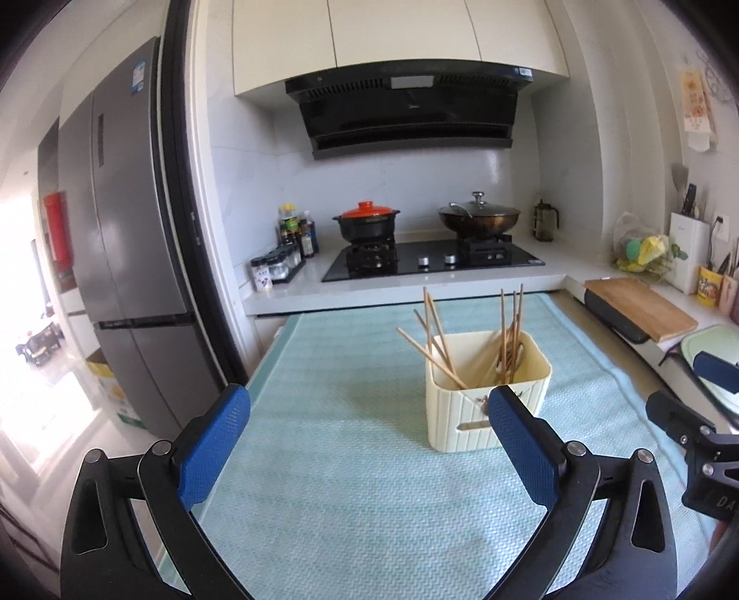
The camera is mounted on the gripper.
The red-lidded pot: how wide?
a: 20 cm b: 38 cm c: 70 cm
a: 20 cm
Quick one: the red-lidded pot or the ribbed cream plastic utensil box, which is farther out from the camera?
a: the ribbed cream plastic utensil box b: the red-lidded pot
b: the red-lidded pot
How far away does the stove at (378, 257) sit from the point where this was shot?
a: 102 cm b: 166 cm c: 270 cm d: 439 cm
a: 102 cm
